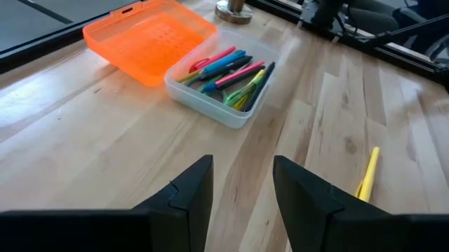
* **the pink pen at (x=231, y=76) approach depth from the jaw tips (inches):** 11.1
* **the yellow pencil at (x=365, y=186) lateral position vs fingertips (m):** right 0.173
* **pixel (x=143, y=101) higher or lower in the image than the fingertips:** higher
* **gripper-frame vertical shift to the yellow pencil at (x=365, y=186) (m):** down 0.119
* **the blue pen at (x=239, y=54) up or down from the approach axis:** up
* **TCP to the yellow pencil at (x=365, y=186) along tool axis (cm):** 15.7
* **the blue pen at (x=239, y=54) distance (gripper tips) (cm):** 35.5
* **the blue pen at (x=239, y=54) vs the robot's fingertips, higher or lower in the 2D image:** higher
